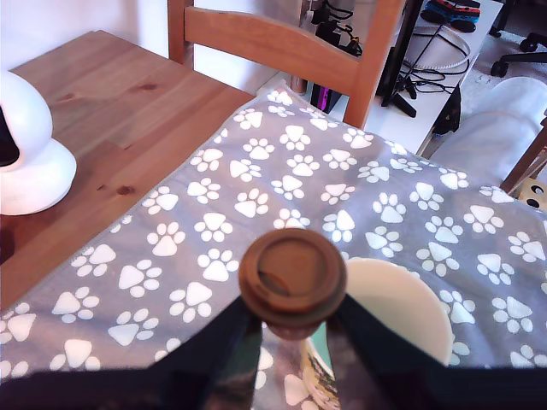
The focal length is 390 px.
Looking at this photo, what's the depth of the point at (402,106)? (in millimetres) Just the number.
1017

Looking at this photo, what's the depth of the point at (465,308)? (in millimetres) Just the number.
306

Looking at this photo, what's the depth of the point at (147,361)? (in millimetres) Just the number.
265

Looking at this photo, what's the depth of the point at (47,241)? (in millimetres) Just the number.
326

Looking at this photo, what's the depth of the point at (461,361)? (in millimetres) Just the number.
277

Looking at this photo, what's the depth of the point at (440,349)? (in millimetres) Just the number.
215

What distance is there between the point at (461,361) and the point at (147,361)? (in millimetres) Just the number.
219

